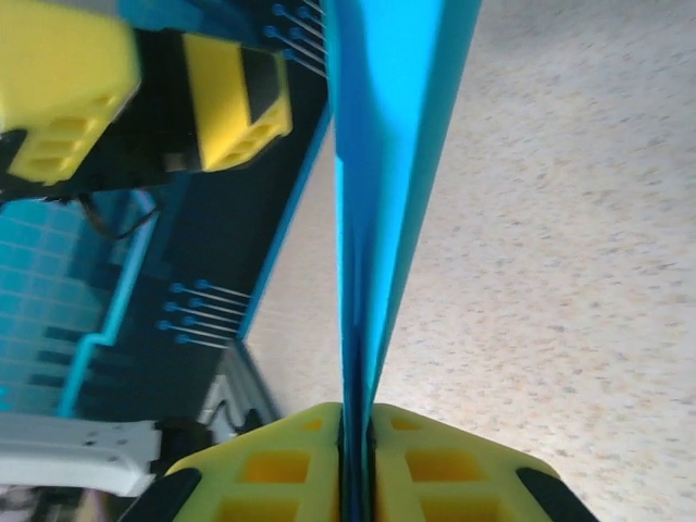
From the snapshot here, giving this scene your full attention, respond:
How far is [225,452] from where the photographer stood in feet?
0.226

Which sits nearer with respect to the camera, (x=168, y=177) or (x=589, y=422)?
(x=168, y=177)

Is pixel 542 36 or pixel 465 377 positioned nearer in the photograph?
pixel 465 377

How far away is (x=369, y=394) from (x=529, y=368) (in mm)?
246

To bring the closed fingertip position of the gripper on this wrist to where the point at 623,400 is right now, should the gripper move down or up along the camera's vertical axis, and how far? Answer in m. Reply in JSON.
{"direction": "down", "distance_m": 0.040}

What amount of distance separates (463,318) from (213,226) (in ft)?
1.776

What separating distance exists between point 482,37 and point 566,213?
9.42 inches

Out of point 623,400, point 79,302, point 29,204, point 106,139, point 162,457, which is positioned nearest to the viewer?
point 106,139

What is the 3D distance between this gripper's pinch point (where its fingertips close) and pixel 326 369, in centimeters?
41.4

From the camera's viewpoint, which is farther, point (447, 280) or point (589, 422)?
point (447, 280)

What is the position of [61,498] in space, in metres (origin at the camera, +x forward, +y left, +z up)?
(0.651, 0.445, -0.360)

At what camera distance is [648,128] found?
263mm

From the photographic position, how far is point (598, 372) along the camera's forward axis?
0.807ft

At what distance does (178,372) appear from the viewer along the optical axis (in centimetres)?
79.8

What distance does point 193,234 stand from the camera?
2.439 ft

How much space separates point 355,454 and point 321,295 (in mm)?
490

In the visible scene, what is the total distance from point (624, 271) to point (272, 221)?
0.635m

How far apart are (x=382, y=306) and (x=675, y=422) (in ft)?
0.729

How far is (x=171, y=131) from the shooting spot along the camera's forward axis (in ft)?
0.650

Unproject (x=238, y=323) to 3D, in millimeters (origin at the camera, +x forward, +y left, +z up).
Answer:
(824, 215, -112)

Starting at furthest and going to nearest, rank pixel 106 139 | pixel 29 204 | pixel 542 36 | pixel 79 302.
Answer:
pixel 79 302 > pixel 29 204 > pixel 542 36 > pixel 106 139

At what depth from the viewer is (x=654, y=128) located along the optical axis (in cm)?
25.9

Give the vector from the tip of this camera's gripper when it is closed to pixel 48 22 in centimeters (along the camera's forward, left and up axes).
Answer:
(1.1, 7.5, 9.4)

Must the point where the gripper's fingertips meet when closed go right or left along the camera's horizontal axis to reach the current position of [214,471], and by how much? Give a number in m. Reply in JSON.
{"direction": "left", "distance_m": 0.022}

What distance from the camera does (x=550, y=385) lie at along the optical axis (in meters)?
0.268

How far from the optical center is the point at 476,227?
14.24 inches

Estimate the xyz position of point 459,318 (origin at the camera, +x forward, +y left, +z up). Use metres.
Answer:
(0.348, -0.090, -0.043)
